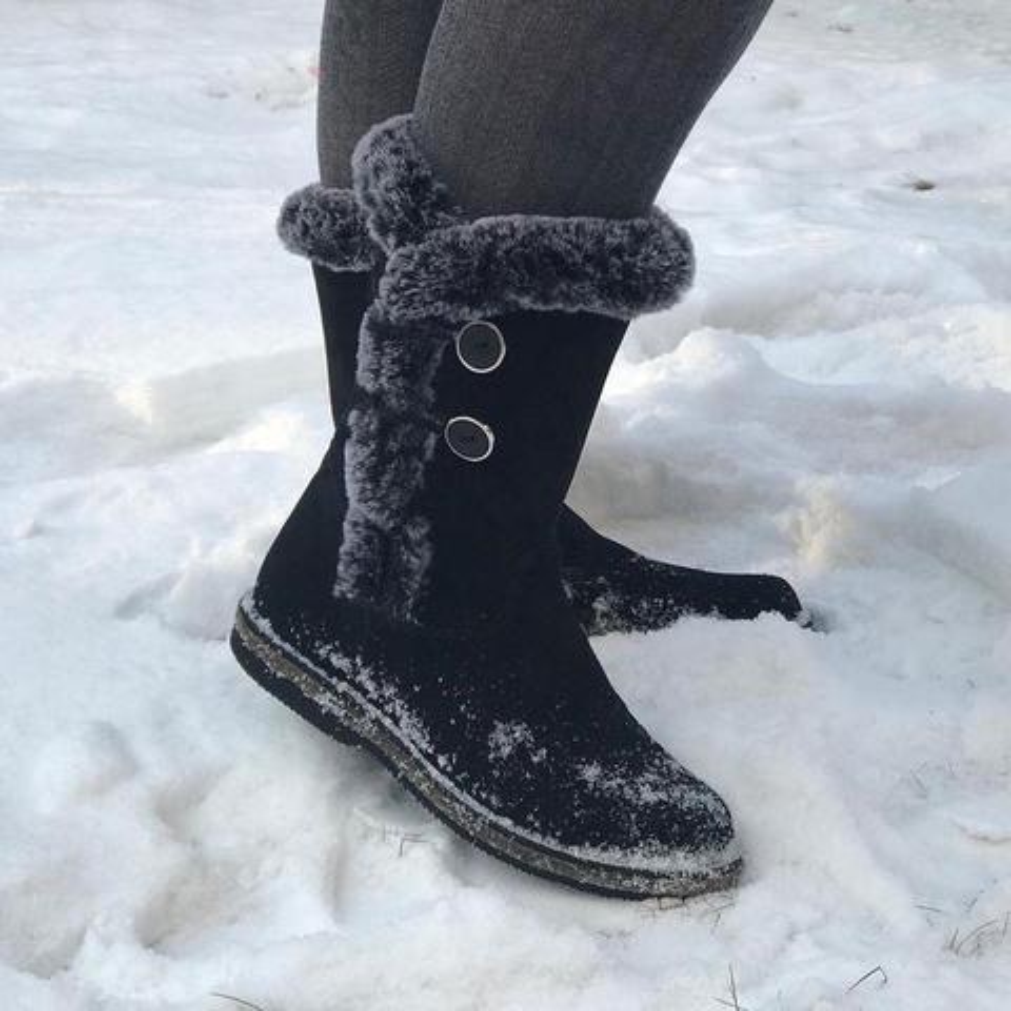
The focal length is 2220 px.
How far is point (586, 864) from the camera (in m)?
1.045
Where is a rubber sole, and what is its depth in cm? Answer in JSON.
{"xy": [432, 784], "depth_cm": 107.5}
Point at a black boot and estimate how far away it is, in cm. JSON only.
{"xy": [479, 542], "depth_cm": 106.4}
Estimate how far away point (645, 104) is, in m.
0.982
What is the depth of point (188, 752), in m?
1.114
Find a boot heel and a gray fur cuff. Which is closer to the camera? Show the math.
Boot heel: pixel (285, 687), depth ≈ 112.2 cm
Gray fur cuff: pixel (506, 247), depth ≈ 98.7 cm
Compare the depths: 98.7 < 112.2
Answer: gray fur cuff
